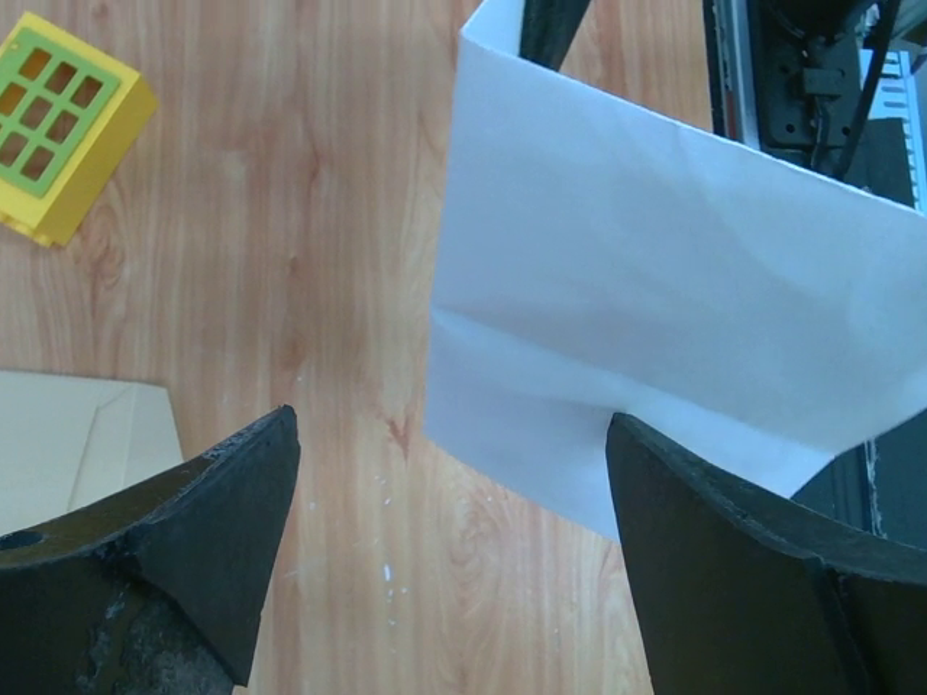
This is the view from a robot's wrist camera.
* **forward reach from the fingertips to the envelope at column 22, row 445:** 83 mm.
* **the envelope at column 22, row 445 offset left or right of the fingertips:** Left 223 mm.
